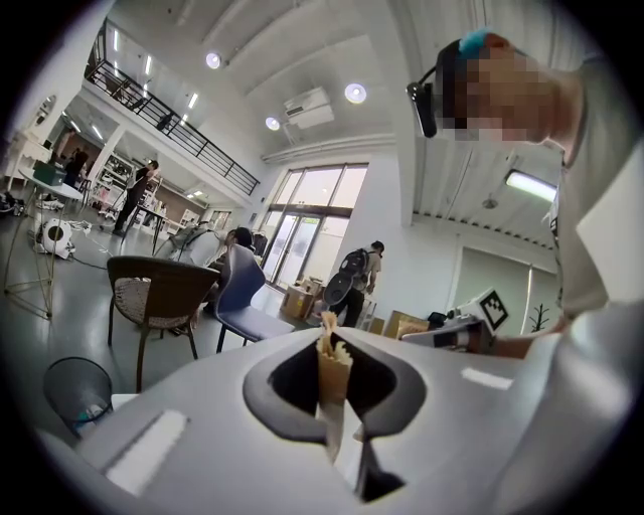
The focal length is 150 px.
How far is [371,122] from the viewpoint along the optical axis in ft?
11.229

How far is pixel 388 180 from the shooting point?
3.294 m

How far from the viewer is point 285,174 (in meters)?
5.166

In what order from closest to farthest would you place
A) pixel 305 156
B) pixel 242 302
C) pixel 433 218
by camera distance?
pixel 242 302
pixel 433 218
pixel 305 156

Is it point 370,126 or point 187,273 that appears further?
point 370,126

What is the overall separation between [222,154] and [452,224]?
6.786m

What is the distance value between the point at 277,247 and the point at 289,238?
489 millimetres

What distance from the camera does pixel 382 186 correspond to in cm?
332.8

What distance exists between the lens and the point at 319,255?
379.9 centimetres

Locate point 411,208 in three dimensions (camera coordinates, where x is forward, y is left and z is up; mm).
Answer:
(2284, -1417, 797)

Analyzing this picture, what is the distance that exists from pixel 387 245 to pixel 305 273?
2.076m

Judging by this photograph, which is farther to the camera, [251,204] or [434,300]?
[251,204]

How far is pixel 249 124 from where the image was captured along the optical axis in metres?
4.099

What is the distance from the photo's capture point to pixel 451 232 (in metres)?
2.424

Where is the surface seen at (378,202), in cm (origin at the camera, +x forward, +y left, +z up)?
(325.5, -120.3, 122.7)

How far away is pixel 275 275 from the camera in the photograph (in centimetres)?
414.0

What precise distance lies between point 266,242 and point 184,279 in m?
4.101
